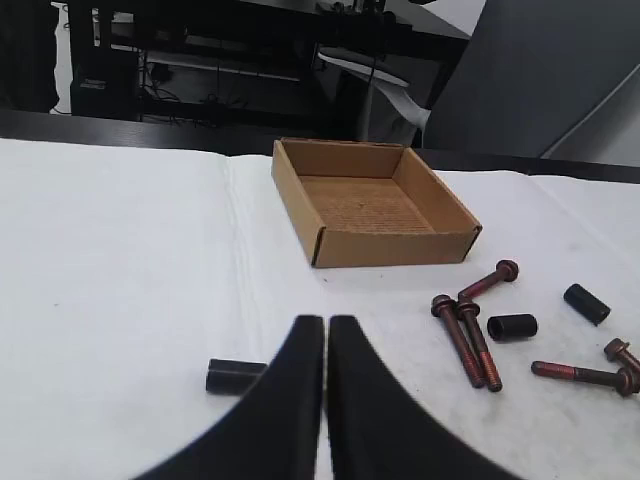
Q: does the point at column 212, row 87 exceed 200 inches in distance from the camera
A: No.
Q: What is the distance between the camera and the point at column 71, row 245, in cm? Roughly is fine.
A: The depth is 36 centimetres.
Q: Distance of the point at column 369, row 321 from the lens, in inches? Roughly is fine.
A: Looks like 14 inches.
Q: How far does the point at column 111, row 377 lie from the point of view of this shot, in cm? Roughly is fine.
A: 28 centimetres from the camera.
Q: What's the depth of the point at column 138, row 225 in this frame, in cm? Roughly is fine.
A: The camera is 40 centimetres from the point at column 138, row 225.
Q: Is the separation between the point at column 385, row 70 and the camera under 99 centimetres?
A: No.
